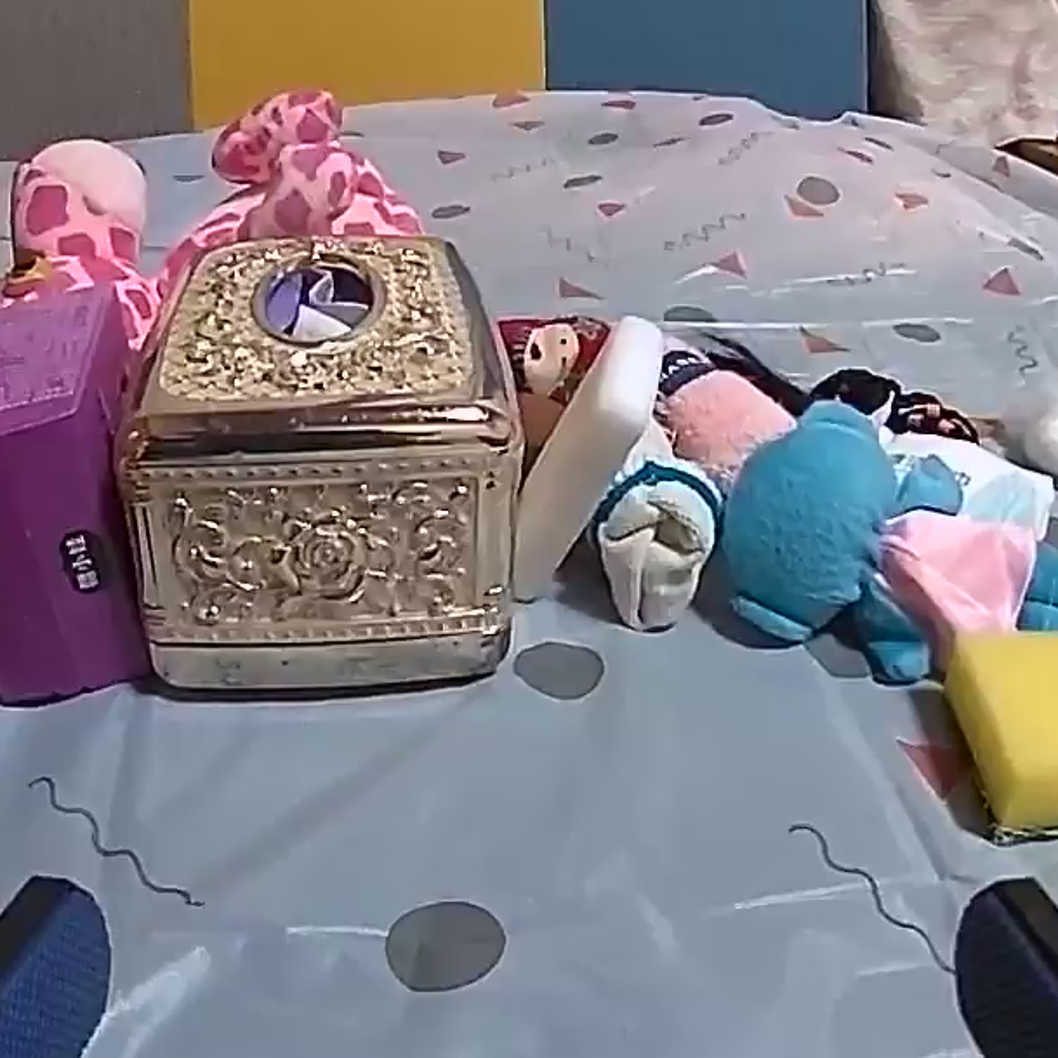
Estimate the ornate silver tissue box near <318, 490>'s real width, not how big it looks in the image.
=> 11.9 cm.
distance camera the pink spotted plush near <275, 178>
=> 43.3 cm.
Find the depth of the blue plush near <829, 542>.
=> 35.6 cm.
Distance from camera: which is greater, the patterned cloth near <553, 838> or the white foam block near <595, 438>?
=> The white foam block.
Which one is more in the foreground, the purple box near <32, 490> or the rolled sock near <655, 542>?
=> The purple box.
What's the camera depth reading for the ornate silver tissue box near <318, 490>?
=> 30.3 cm.
